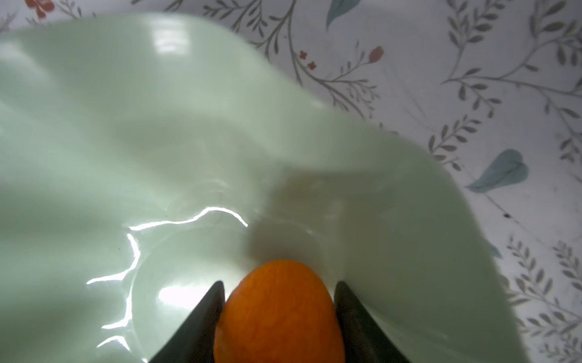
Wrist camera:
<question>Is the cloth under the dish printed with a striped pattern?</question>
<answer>No, it has leafy, floral sprigs.</answer>
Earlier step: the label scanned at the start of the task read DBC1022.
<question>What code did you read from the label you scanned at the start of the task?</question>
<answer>The label I scanned read DBC1022.</answer>
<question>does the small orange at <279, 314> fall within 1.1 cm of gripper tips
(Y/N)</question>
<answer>N.</answer>
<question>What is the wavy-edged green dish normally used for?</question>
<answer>Holding or serving food.</answer>
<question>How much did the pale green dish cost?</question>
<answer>Can't tell from the photo.</answer>
